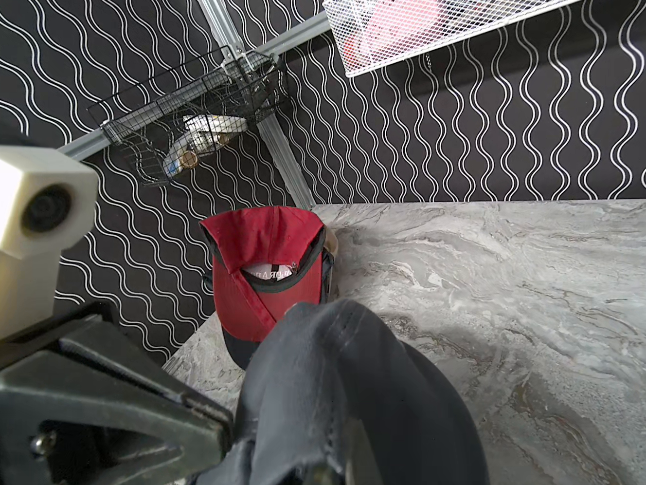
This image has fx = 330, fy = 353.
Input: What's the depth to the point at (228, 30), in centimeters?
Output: It's roughly 80.3 centimeters from the lens.
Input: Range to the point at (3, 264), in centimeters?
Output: Maybe 12.8 centimeters.
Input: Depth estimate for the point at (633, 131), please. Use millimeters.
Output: The point at (633, 131) sits about 472 millimeters away.
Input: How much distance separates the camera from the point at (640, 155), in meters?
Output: Depth: 0.480 meters.
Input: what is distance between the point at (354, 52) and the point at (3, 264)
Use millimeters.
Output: 520 millimeters or so.
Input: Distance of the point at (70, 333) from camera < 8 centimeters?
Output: no
